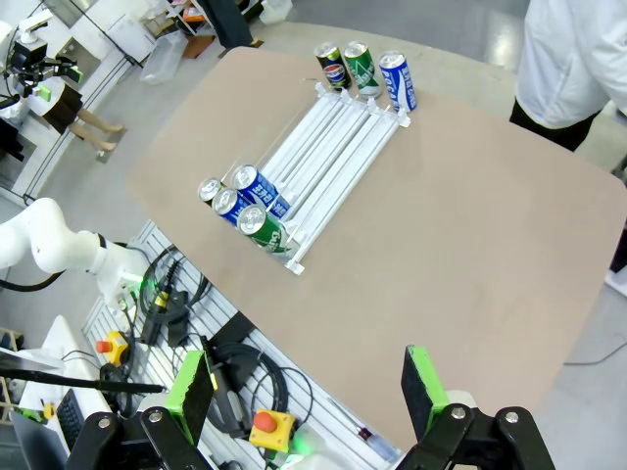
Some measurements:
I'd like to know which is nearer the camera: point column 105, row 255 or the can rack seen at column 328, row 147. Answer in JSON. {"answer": "can rack seen at column 328, row 147"}
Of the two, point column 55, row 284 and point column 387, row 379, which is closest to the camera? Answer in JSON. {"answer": "point column 387, row 379"}
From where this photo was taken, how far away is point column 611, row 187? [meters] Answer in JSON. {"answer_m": 0.473}
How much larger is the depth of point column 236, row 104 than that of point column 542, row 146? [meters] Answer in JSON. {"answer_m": 0.362}
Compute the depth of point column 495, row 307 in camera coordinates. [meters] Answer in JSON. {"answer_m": 0.499}
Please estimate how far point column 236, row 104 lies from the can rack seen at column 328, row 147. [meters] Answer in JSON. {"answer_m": 0.360}
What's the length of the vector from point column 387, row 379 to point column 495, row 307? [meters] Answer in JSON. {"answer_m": 0.203}
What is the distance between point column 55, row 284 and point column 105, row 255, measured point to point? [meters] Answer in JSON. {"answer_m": 2.561}
